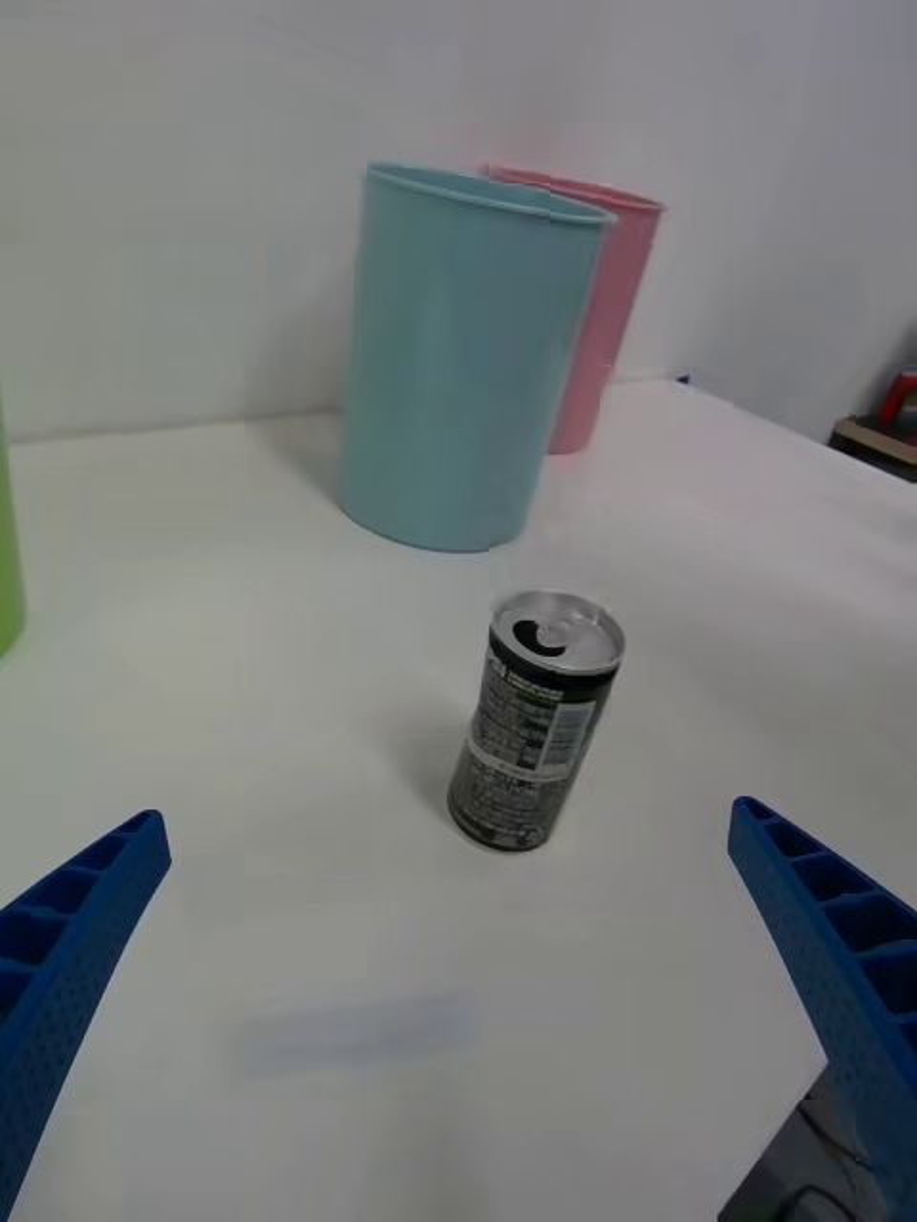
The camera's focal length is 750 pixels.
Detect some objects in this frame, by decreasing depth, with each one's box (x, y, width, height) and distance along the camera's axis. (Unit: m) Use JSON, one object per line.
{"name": "pink trash bin", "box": [481, 164, 182, 289], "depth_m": 0.632}
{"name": "light blue trash bin", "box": [340, 164, 273, 388], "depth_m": 0.432}
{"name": "black beverage can", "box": [447, 590, 178, 262], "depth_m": 0.272}

